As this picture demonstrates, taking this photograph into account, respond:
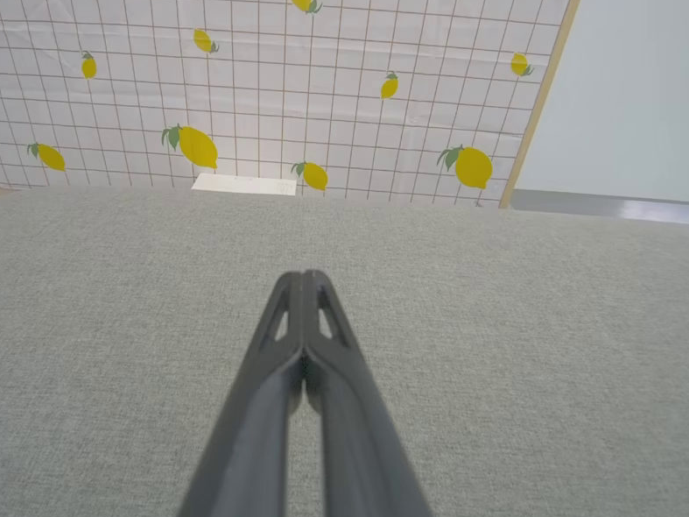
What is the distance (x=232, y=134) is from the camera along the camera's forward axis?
0.86 metres

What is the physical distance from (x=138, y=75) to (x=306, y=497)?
0.84 metres

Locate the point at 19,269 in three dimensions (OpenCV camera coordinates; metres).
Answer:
(-0.233, 0.008, 0.282)

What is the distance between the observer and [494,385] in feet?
0.82

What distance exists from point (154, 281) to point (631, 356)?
310 mm

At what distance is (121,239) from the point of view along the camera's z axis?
12.84 inches

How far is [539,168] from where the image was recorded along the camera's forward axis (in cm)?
112.9

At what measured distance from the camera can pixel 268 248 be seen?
1.107 feet

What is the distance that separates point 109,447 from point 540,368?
23.6 cm

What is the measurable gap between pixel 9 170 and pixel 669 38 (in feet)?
4.80

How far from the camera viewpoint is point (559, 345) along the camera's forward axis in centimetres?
28.5

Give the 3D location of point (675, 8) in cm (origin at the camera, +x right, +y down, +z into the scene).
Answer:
(67.4, -51.1, 93.9)

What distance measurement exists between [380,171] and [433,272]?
24.44 inches

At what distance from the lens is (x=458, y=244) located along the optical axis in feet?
1.23

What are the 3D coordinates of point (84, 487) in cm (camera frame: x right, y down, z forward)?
(-11.1, 9.9, 17.1)

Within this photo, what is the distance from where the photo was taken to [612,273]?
36.4cm

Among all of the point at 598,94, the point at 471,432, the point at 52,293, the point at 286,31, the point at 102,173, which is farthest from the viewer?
the point at 598,94

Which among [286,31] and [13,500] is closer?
[13,500]

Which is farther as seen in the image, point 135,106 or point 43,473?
point 135,106

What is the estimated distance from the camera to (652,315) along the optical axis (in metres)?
0.32

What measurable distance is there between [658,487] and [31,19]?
1.03 meters

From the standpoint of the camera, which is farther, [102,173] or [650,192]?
[650,192]

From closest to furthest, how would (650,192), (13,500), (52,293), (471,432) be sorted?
(13,500) → (471,432) → (52,293) → (650,192)
